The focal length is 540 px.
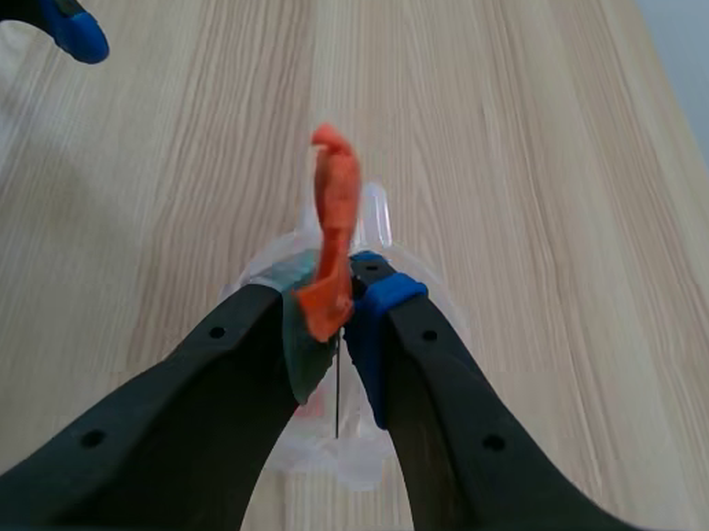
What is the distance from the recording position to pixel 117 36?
1.122ft

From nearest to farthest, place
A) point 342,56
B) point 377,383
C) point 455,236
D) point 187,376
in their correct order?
point 187,376 → point 377,383 → point 455,236 → point 342,56

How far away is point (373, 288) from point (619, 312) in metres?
0.324

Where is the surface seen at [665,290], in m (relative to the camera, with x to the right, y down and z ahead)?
(0.238, 0.019, 0.395)

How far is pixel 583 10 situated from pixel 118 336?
1.856ft

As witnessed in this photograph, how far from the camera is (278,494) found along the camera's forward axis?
0.247 meters

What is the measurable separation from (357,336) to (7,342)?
204 mm

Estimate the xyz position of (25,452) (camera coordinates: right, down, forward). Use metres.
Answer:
(-0.134, 0.076, 0.226)

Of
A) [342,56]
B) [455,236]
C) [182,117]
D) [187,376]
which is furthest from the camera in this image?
[342,56]

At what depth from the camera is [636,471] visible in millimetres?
311

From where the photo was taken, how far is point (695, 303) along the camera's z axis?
15.73 inches

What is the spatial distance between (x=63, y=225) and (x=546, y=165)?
0.336 m

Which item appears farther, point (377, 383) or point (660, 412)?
point (660, 412)

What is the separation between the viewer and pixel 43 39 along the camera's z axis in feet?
1.061

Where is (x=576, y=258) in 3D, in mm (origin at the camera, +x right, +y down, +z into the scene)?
(161, -5, 380)

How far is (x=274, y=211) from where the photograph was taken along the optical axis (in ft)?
1.043

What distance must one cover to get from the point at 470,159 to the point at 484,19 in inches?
7.17

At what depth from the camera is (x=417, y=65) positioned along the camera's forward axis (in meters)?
0.425

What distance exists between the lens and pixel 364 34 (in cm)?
42.1

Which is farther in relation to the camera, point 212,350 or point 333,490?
point 333,490

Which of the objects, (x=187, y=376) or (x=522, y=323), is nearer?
(x=187, y=376)

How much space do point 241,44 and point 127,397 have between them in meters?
0.347

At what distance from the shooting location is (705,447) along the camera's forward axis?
0.336 meters
